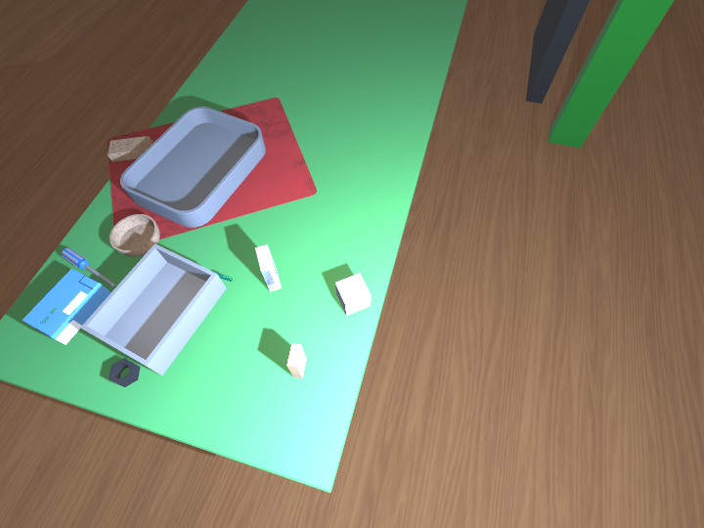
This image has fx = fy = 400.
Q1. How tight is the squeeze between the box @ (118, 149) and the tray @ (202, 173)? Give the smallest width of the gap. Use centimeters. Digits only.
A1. 2.2

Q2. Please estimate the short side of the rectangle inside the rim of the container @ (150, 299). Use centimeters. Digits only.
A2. 10.6

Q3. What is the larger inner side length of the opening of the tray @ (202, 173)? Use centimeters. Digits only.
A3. 22.2

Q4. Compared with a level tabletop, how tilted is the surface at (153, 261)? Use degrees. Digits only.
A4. 90

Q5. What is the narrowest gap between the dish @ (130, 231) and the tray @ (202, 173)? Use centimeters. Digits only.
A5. 1.9

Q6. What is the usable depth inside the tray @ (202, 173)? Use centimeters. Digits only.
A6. 3.5

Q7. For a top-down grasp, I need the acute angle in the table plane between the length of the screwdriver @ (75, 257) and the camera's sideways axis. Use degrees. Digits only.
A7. 32

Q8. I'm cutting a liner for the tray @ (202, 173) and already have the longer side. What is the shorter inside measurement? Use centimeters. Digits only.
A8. 16.2

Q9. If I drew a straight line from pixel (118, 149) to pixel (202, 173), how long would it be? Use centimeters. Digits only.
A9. 17.3

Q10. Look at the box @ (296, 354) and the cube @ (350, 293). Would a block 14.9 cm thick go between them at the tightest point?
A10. nope

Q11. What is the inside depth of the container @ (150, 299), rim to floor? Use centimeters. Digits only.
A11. 4.3

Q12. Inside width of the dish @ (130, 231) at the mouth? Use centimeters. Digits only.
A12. 6.9

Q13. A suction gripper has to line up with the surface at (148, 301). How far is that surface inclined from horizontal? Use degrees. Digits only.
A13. 0

